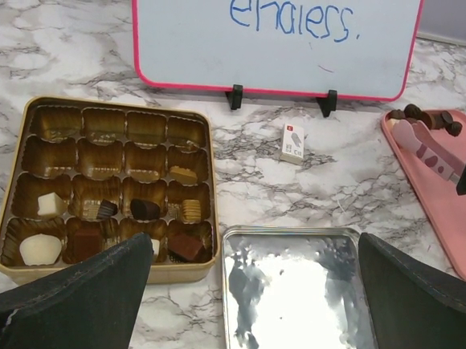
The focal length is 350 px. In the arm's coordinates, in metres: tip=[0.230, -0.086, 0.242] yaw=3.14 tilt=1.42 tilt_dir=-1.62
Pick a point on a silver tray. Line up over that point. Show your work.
Silver tray: pixel (299, 333)
Where the gripper would land: (187, 332)
Gap right in the image ≈ 0.117 m
Gap up in the image ≈ 0.004 m
Image right, in the arm's axes = (cos(yaw), sin(yaw)) = (cos(3.14), sin(3.14)) = (-1.000, 0.002)
Image up, in the arm's axes = (-sin(yaw), cos(yaw)) = (-0.002, -1.000)
Move = gap right · image right + gap up · image up = 0.117 · (-1.000, 0.002) + 0.004 · (-0.002, -1.000) = (-0.117, -0.004) m
Goal = tip + move = (0.230, -0.086) + (-0.117, -0.004) = (0.113, -0.090) m
Distance to move = √((-0.117)² + (-0.004)²) = 0.117 m
Lined up before the move (within 0.02 m)? 0.117 ≥ 0.02, so no
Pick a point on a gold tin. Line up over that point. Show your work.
Gold tin: pixel (100, 148)
Where the gripper would land: (187, 332)
Gap right in the image ≈ -0.112 m
Gap up in the image ≈ 0.166 m
Image right, in the arm's axes = (cos(yaw), sin(yaw)) = (cos(3.14), sin(3.14)) = (-1.000, 0.002)
Image up, in the arm's axes = (-sin(yaw), cos(yaw)) = (-0.002, -1.000)
Move = gap right · image right + gap up · image up = -0.112 · (-1.000, 0.002) + 0.166 · (-0.002, -1.000) = (0.112, -0.166) m
Goal = tip + move = (0.230, -0.086) + (0.112, -0.166) = (0.342, -0.252) m
Distance to move = √(0.112² + (-0.166)²) = 0.200 m
Lined up before the move (within 0.02 m)? 0.200 ≥ 0.02, so no
